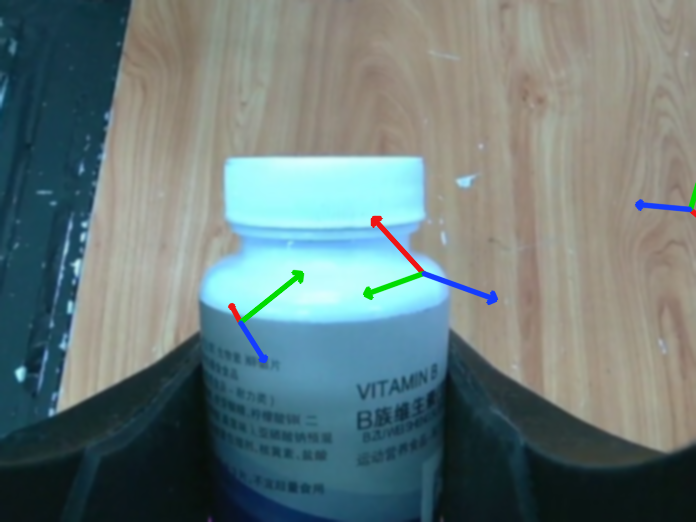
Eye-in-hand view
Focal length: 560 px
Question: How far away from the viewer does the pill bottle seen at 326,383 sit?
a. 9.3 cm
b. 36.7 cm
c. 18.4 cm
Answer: a

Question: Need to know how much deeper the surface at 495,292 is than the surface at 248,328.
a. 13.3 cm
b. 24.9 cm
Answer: b

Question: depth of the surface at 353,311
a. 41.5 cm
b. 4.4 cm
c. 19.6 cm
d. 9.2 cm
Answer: d

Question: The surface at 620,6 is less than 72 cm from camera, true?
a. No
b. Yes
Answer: b

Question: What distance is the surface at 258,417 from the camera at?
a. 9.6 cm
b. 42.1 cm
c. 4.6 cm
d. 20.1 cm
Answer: a

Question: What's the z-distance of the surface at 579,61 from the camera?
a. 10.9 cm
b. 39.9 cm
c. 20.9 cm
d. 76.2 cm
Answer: b

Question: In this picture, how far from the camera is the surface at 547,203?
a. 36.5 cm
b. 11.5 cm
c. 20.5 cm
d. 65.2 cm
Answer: a

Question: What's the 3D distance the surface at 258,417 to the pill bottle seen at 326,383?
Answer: 1.4 cm

